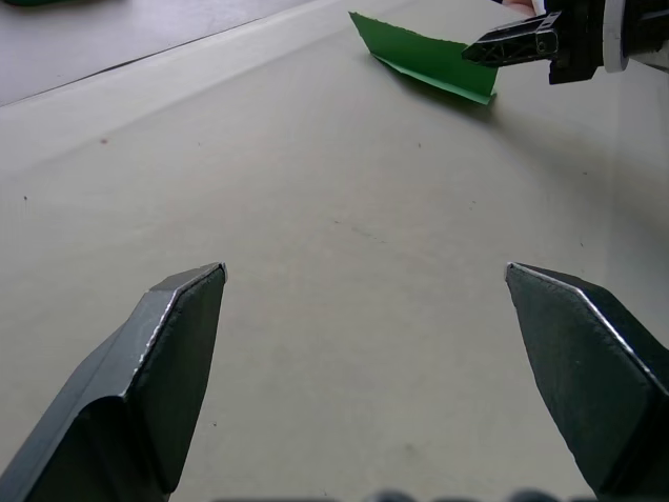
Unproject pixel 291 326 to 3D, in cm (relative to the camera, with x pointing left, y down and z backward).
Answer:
(1.9, 3.3, -18.4)

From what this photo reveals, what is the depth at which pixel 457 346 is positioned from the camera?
19.1 cm

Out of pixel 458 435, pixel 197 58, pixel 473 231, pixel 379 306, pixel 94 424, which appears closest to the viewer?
pixel 94 424

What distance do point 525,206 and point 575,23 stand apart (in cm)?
12.7

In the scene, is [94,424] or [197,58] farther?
[197,58]

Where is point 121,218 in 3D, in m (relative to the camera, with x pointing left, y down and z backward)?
(0.102, -0.016, -0.197)

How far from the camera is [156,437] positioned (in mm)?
64

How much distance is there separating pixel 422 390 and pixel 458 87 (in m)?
0.277

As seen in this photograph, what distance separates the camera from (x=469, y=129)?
0.329 m

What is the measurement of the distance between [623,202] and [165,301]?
33.7 cm

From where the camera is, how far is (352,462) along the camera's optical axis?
0.149m

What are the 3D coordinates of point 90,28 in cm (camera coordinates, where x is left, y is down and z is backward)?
(17.7, -16.1, -29.6)

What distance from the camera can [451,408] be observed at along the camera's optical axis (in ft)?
0.552

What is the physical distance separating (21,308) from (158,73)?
0.632ft

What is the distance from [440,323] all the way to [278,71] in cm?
23.7

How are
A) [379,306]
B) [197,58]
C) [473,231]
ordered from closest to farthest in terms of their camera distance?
1. [379,306]
2. [473,231]
3. [197,58]

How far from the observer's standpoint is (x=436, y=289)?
21.3 centimetres

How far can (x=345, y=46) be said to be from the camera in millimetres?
380

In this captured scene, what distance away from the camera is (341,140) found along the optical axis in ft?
0.931

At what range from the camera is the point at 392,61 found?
0.366 meters

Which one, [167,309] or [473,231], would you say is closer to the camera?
[167,309]

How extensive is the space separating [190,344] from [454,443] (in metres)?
0.123

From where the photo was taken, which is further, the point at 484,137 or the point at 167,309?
the point at 484,137
